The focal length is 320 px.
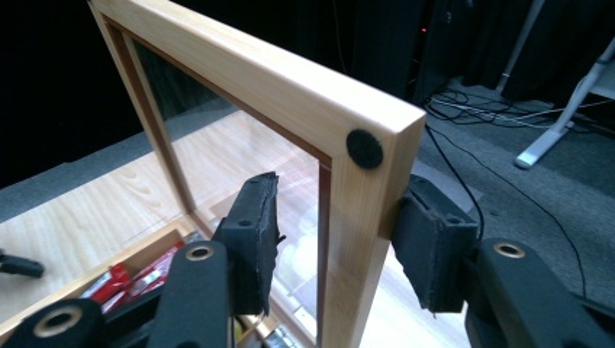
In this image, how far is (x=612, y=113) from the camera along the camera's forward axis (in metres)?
1.597

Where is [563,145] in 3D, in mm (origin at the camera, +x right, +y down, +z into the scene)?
(1267, -139, 1545)

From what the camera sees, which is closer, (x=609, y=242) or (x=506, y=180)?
(x=609, y=242)

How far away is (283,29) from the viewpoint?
58.83 inches

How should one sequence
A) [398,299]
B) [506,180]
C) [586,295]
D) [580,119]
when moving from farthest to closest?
[580,119]
[506,180]
[586,295]
[398,299]

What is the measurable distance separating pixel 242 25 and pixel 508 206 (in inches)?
54.45

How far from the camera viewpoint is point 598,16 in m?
1.431

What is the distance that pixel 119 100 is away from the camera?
1368 millimetres

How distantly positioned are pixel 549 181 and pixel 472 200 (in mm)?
387

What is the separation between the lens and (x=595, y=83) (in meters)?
1.386

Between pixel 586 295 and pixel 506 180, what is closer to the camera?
pixel 586 295

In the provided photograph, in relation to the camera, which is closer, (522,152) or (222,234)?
(222,234)

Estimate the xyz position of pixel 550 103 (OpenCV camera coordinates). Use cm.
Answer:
(137.4, -39.6, 176.5)

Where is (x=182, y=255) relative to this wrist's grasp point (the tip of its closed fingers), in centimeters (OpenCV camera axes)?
(-3.5, 1.0, -4.7)

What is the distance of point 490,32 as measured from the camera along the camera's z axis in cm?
174.0

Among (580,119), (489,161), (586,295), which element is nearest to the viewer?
(586,295)

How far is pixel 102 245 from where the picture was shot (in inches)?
15.84

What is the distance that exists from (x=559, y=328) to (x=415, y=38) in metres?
1.529

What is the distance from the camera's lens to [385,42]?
1437mm

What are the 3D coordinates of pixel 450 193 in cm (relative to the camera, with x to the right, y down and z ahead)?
(61.3, 8.4, 134.5)

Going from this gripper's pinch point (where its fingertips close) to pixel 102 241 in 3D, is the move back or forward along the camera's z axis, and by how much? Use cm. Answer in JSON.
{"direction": "forward", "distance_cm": 29.5}

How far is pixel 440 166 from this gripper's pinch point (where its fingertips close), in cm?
148.8

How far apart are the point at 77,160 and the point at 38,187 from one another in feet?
0.595

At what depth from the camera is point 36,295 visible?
1.169ft

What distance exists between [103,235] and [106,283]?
6.10 inches

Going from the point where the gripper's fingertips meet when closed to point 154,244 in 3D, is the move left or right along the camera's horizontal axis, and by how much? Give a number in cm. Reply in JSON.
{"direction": "left", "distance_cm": 16.5}

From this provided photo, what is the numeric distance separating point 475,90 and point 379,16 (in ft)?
3.000
